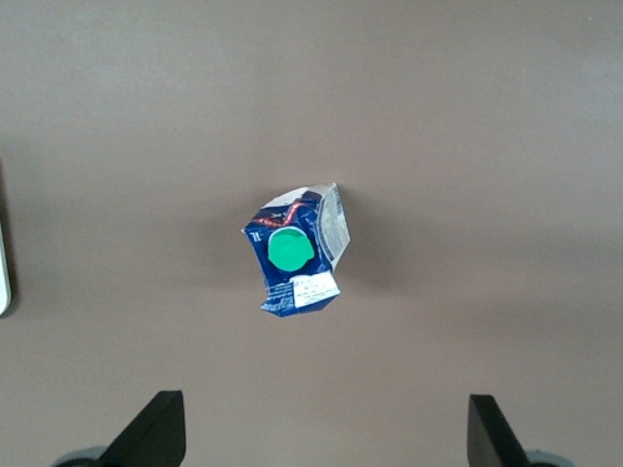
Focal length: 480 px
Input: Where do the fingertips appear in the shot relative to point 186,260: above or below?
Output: below
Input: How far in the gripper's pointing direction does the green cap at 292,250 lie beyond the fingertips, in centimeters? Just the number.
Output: 21.1
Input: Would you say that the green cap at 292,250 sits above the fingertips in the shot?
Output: yes
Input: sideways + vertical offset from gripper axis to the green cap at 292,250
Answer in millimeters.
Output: left 42, up 20
